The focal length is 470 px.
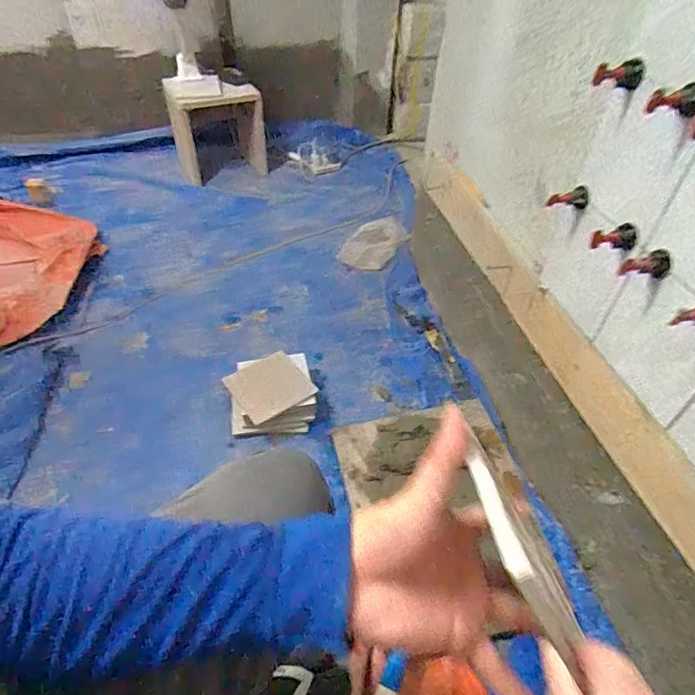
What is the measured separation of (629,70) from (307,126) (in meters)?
1.820

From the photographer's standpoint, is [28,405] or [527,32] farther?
[28,405]

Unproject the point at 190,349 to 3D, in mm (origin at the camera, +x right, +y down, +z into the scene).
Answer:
(-404, 5, 1214)

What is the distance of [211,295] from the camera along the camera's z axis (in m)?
1.383

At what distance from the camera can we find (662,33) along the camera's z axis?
501 millimetres

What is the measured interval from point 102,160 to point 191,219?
0.708m

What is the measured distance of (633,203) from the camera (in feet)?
1.850

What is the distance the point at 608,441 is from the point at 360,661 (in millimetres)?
475

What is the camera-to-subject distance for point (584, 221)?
25.59 inches

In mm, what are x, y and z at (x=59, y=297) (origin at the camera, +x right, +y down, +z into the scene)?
(-784, -137, 1282)

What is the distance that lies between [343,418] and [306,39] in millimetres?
1824

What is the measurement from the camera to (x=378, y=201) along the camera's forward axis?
5.873ft

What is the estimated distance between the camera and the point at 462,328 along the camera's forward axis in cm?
111.8

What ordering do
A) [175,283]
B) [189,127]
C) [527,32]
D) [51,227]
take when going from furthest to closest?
[189,127] → [51,227] → [175,283] → [527,32]

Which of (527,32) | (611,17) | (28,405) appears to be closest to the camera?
(611,17)

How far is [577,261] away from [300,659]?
68.8 centimetres

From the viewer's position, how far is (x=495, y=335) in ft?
3.329

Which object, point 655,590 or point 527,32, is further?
point 527,32

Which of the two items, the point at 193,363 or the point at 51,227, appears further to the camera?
the point at 51,227

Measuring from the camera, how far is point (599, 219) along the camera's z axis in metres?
0.620

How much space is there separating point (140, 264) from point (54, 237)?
339 millimetres

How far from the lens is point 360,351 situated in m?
1.229

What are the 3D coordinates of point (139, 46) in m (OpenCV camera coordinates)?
(-0.847, -1.223, 1.915)
